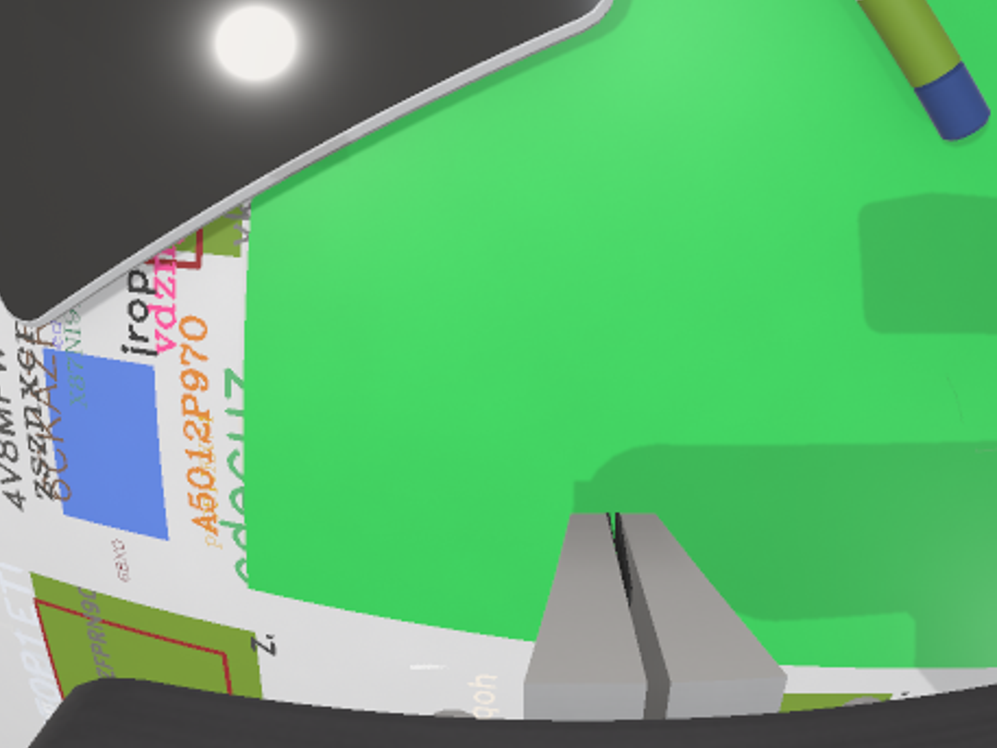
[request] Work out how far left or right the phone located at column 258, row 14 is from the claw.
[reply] 6.5 cm left
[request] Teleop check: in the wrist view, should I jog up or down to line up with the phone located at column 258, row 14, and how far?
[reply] 8.2 cm up
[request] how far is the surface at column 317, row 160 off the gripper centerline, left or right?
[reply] 5.5 cm left
